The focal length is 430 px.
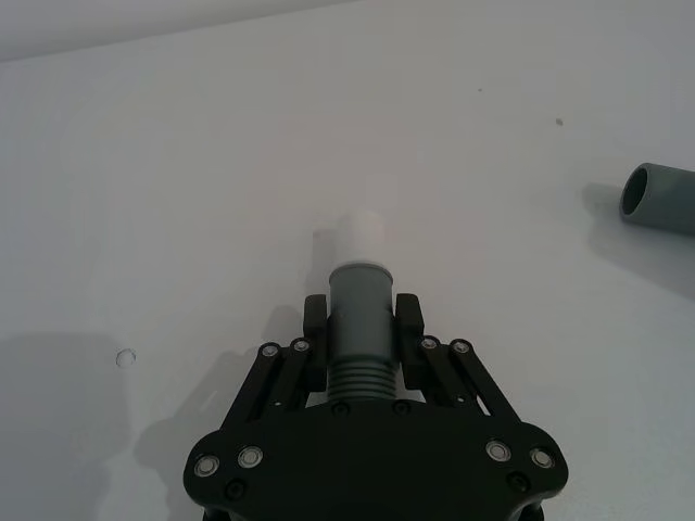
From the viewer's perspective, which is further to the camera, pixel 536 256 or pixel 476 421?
pixel 536 256

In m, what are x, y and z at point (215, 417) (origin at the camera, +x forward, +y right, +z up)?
(0.153, -0.047, -0.056)

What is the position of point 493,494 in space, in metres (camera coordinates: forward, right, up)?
(0.085, 0.029, -0.046)

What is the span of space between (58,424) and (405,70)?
0.785 ft

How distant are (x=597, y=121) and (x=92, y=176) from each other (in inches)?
10.86

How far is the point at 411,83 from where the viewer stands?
243 mm

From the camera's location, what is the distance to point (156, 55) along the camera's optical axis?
26.7 cm

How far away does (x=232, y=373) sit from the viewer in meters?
0.162

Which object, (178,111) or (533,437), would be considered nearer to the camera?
(533,437)

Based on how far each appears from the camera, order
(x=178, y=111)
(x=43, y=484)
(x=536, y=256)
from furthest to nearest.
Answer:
(x=178, y=111)
(x=536, y=256)
(x=43, y=484)

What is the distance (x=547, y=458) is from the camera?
9.3 centimetres

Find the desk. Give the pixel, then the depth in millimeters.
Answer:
[164,162], 216 millimeters

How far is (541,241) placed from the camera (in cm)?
19.2

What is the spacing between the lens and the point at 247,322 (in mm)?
173

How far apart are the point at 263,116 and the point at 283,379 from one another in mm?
161

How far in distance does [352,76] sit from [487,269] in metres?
0.138

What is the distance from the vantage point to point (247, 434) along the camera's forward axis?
0.313 feet

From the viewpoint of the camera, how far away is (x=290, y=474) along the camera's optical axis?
8.6 centimetres
